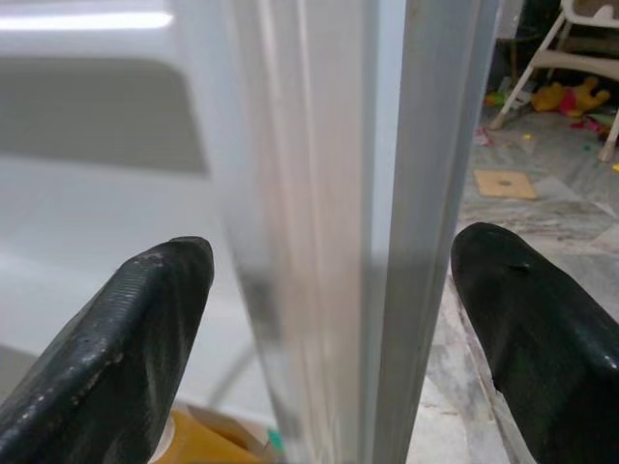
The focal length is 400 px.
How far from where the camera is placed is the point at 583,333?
60 millimetres

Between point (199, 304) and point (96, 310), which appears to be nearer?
point (96, 310)

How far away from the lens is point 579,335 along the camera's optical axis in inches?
2.38

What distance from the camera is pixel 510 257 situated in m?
0.080

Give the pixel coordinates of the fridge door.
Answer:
(338,221)

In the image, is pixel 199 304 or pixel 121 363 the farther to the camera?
pixel 199 304

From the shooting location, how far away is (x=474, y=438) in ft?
2.724

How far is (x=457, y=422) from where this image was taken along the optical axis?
0.851 meters

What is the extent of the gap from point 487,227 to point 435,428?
890 mm

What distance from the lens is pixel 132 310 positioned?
2.49 inches

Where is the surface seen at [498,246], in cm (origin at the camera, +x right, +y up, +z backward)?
(4.0, -0.4, -8.6)

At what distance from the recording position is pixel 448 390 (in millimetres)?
895

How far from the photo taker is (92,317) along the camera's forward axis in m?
0.062

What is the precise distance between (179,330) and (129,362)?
1.6 cm

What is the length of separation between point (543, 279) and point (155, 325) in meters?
0.068

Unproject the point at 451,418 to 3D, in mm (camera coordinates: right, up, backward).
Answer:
(301, -411, -858)
